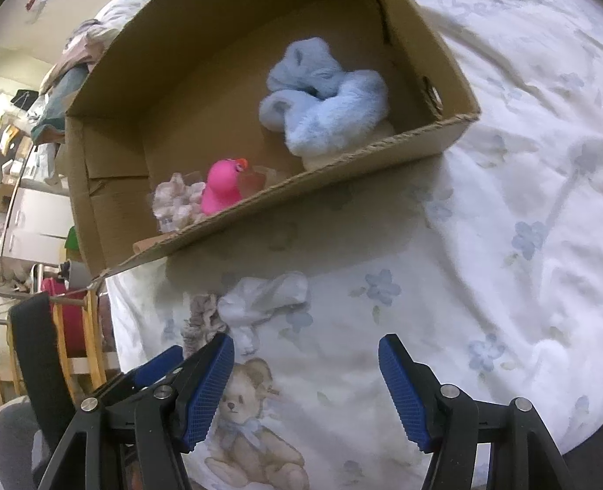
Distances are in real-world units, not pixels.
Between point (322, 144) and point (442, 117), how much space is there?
71 millimetres

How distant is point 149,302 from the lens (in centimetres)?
26.9

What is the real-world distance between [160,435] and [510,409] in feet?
0.354

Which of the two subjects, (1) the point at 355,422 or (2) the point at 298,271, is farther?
(2) the point at 298,271

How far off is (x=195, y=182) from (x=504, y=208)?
0.252m

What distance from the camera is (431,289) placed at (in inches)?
5.63

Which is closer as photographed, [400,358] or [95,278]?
[400,358]

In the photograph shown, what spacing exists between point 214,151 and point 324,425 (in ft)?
0.791

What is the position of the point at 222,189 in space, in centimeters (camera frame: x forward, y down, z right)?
(18.7, -4.1, -5.7)

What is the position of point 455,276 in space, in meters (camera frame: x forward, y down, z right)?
(0.136, 0.017, 0.089)

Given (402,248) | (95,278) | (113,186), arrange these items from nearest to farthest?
(402,248) → (95,278) → (113,186)

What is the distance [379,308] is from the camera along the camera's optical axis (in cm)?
15.6

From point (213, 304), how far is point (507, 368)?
20.7 cm

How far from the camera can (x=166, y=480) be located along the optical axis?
1.46 inches

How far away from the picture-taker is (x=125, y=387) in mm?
159

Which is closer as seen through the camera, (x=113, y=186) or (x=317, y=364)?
(x=317, y=364)

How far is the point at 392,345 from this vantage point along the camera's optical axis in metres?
0.099

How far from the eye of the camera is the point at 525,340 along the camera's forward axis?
0.105m

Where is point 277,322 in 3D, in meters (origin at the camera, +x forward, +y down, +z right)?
(0.188, 0.055, -0.018)

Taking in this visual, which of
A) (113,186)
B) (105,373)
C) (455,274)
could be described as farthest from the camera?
(105,373)

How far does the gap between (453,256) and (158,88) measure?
314 mm

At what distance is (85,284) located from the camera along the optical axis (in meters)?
1.366

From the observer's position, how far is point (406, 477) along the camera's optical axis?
0.382 ft
